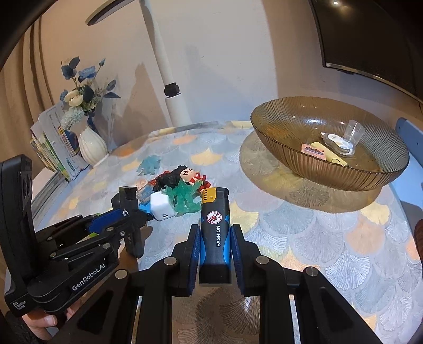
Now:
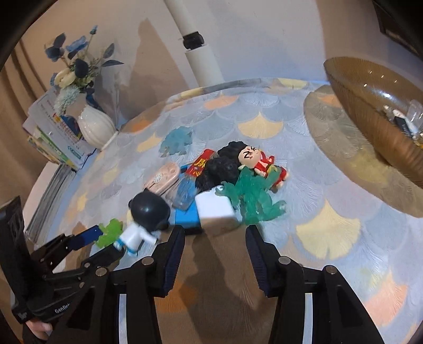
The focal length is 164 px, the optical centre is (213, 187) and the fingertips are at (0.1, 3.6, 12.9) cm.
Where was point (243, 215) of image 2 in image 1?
[175, 207]
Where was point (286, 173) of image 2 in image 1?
[210, 185]
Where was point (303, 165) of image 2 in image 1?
[224, 181]
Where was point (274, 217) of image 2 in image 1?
[195, 209]
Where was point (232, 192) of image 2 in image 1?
[170, 192]
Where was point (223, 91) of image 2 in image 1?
[189, 131]
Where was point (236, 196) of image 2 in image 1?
[172, 195]
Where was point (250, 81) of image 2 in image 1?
[209, 124]
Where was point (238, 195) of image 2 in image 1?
[173, 194]
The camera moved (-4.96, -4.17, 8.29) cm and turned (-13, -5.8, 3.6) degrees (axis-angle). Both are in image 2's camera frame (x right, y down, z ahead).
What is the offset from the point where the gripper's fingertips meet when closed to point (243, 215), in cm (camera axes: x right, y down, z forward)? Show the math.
Match in image 1: (175, 207)
Lens distortion: small
With the camera's turn undone = (175, 207) rotated by (13, 5.8, -3.6) degrees = (192, 171)
Disparity in x = 192 − 243 = -51 px
Pixels from centre = 192 − 213 = -21 px
Depth = (focal length × move right − pixels from centre × move ahead) / disparity = (164 × (-4.96) − (-21) × 8.29) / (-51) = (-813.44 − (-174.09)) / (-51) = -639.35 / (-51) = 12.5 cm
Right of the camera = (x − centre x) × depth / focal length = (243 − 213) × 12.5 / 164 = 2.3 cm
Down from the camera = (y − centre y) × depth / focal length = (215 − 187) × 12.5 / 164 = 2.1 cm
Offset = (right, down, depth) − fingertips = (2.3, 2.1, 12.5) − (0.1, 3.6, 12.9) = (2.2, -1.5, -0.4) cm
Is that point where the fingertips would close? maybe
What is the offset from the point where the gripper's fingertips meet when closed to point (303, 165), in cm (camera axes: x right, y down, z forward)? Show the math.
Match in image 1: (224, 181)
Lens distortion: too large to triangulate
Depth by eye ≈ 14.3 cm
Right of the camera ≈ 8.9 cm
Down from the camera ≈ -2.1 cm
Offset = (right, down, depth) − fingertips = (8.9, -2.1, 14.3) − (0.1, 3.6, 12.9) = (8.8, -5.7, 1.4) cm
Is that point where the fingertips would close? no
